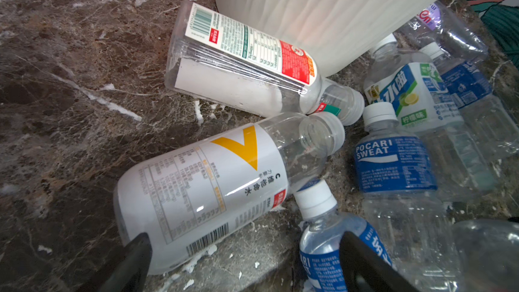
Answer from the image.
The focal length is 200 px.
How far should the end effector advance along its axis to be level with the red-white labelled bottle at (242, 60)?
Along the gripper's pointing direction, the red-white labelled bottle at (242, 60) lies ahead of the fingertips by 10.1 centimeters.
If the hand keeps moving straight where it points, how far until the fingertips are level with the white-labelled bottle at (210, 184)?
Measured along the approach axis, the fingertips are short of the white-labelled bottle at (210, 184) by 3.2 centimeters.
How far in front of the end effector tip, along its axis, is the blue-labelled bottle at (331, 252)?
For the fingertips to be even with the blue-labelled bottle at (331, 252), the arm must advance 3.0 centimeters.
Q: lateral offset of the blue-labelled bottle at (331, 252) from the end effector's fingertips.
Compared with the fingertips, the blue-labelled bottle at (331, 252) sits off to the side by 6.5 centimeters to the right.
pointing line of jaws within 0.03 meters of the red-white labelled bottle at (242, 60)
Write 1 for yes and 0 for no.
0
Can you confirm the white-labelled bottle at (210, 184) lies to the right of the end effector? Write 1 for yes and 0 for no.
0
